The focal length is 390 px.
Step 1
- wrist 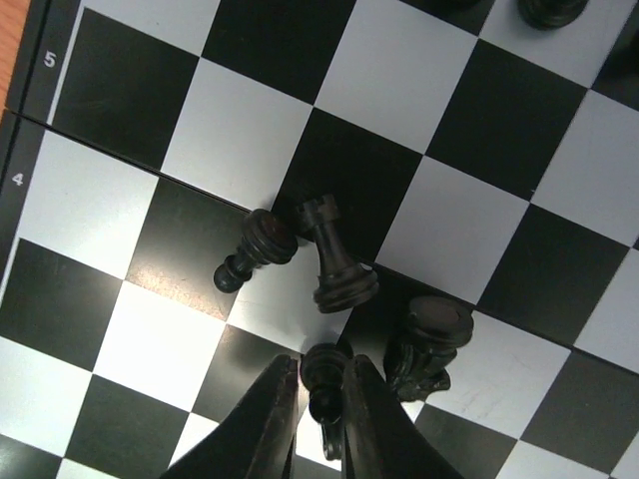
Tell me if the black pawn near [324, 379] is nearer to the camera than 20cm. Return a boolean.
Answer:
True
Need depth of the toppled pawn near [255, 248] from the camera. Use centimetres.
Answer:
Approx. 9.5cm
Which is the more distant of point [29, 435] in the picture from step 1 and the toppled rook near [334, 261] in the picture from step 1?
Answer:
Point [29, 435] in the picture from step 1
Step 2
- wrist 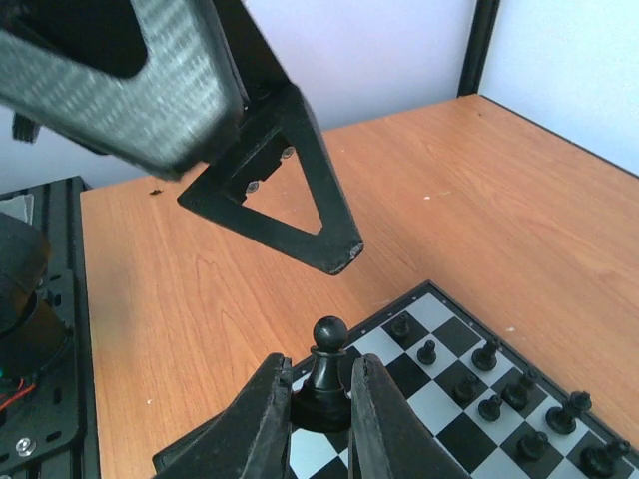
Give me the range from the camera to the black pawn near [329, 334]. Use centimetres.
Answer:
Approx. 8.8cm
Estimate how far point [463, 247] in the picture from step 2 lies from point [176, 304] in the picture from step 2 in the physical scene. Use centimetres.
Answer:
Approx. 31.9cm
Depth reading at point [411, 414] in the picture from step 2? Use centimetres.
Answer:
Approx. 6.3cm
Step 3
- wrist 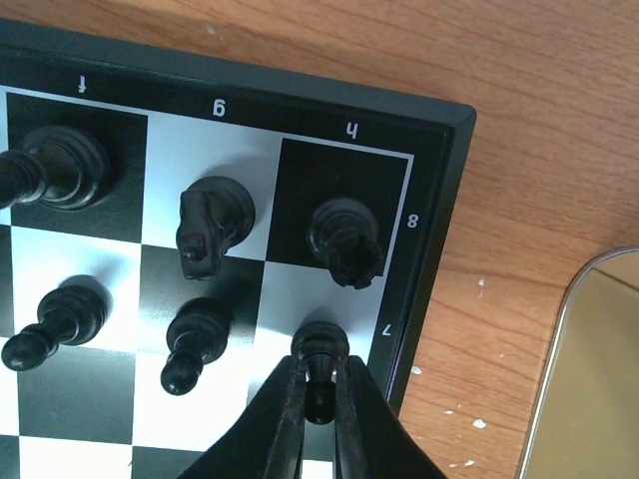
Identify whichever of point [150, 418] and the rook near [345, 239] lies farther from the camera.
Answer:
Point [150, 418]
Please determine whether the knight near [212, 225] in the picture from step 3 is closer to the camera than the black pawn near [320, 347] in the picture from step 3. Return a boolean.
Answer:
True
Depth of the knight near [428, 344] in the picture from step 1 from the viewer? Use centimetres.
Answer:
Approx. 9.8cm
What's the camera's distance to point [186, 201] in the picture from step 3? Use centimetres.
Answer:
Approx. 7.3cm
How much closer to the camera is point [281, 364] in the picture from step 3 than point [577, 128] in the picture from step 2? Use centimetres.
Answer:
54.7cm
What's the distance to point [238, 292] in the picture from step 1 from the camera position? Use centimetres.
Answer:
Approx. 11.1cm
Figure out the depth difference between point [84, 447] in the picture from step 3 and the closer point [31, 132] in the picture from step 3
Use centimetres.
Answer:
Approx. 2.8cm
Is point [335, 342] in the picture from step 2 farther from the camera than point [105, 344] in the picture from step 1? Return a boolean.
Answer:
False
